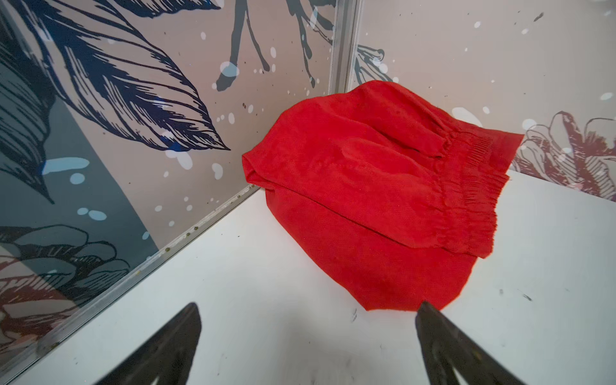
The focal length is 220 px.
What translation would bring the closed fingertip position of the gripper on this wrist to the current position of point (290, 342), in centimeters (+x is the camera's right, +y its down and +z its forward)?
(-1.3, 7.0, 8.7)

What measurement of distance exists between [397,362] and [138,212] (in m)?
0.301

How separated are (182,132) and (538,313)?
16.39 inches

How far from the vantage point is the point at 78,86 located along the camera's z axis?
17.9cm

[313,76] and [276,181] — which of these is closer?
[276,181]

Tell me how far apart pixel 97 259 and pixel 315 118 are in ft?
0.972

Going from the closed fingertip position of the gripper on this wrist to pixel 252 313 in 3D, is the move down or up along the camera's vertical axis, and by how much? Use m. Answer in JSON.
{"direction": "down", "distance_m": 0.055}

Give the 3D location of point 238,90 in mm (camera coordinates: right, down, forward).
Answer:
(-98, -131, 312)

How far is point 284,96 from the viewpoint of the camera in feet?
1.306

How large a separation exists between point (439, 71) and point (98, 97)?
513 millimetres

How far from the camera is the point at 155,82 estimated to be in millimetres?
224

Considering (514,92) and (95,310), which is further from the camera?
(514,92)

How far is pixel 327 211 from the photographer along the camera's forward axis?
8.62 inches

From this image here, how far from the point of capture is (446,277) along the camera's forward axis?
18.9 cm

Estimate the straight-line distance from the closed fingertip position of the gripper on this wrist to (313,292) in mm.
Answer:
128

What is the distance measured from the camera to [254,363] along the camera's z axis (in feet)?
0.557

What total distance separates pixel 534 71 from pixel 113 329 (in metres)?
0.628

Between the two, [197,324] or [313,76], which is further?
[313,76]

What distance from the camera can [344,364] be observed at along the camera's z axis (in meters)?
0.172

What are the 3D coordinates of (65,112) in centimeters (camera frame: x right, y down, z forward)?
(-19.9, -5.9, 17.8)

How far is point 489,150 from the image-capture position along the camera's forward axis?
0.855ft

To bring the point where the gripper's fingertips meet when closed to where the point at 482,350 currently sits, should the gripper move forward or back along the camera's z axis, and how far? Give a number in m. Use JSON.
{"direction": "back", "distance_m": 0.027}

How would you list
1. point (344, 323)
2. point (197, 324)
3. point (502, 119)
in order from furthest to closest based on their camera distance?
point (502, 119) > point (344, 323) > point (197, 324)

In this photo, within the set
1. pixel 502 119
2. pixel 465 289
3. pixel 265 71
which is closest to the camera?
pixel 465 289

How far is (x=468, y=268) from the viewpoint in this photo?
192 mm

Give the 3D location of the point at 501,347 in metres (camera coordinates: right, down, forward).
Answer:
(0.166, 0.127, 0.183)

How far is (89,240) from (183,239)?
0.336 ft
